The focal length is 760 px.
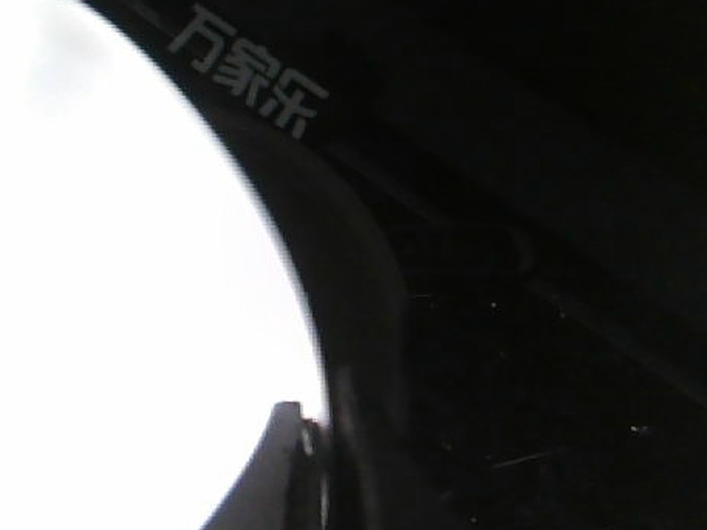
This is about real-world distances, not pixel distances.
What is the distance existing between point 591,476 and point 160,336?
0.123 m

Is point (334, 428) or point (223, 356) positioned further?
point (223, 356)

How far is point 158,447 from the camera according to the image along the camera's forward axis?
147mm

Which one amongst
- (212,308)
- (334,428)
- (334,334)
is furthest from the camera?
(334,334)

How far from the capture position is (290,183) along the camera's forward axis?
0.192m

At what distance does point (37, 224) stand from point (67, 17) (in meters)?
0.048

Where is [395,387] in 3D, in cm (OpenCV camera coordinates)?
(1.1, 3.1, 19.7)

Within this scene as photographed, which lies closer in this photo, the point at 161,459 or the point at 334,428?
the point at 334,428

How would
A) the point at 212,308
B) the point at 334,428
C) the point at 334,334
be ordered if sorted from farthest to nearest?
the point at 334,334 → the point at 212,308 → the point at 334,428

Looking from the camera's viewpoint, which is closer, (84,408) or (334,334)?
(84,408)

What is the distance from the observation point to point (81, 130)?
0.126 m

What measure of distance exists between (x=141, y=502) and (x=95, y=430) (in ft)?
0.057

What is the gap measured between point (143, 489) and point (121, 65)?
0.082 m

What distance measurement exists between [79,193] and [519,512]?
0.139 m

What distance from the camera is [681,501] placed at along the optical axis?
201mm

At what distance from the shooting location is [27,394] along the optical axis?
15.6 cm

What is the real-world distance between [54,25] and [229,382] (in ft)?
0.219

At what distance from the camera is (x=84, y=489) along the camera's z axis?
0.507 feet

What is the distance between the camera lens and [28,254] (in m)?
0.151

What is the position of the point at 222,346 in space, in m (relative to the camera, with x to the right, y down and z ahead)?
(-0.024, 0.015, 0.137)

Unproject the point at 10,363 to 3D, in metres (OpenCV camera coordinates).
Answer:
(-0.071, 0.021, 0.156)

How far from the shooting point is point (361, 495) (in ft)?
0.274

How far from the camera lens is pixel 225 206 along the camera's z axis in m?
0.117
